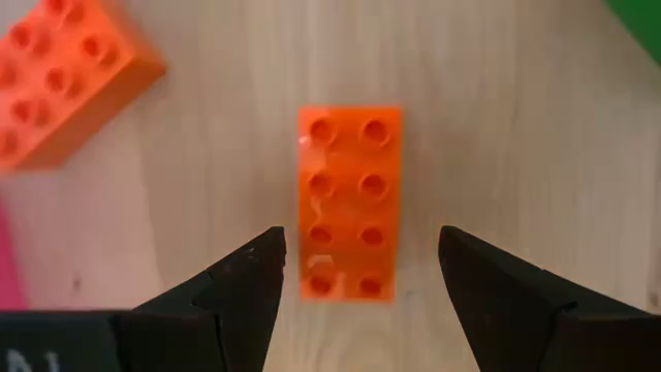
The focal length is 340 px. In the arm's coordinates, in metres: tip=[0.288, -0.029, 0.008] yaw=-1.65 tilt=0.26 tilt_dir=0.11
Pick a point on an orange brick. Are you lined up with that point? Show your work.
Orange brick: pixel (349, 202)
Going straight down, the gripper lands at: (364, 248)
Offset right in the picture ≈ -0.005 m
Offset up in the picture ≈ 0.016 m
Picture right, in the arm's axes = (cos(yaw), sin(yaw)) = (cos(-1.65), sin(-1.65)) = (-0.079, -0.997)
Picture up, in the arm's axes = (-sin(yaw), cos(yaw)) = (0.997, -0.079)
Move = offset right × picture right + offset up × picture up = -0.005 × (-0.079, -0.997) + 0.016 × (0.997, -0.079) = (0.016, 0.004) m
Target = tip + move = (0.288, -0.029) + (0.016, 0.004) = (0.304, -0.025) m
Distance to move = √(0.016² + 0.004²) = 0.016 m
Lined up (within 0.02 m)? 0.016 < 0.02, so yes
